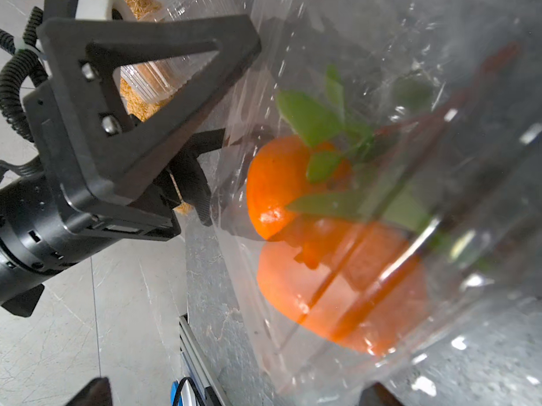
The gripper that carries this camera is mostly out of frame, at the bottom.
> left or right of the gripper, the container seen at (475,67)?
right
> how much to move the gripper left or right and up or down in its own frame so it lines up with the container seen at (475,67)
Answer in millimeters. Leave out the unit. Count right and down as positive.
90, -88
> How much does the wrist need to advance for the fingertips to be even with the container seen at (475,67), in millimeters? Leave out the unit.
65
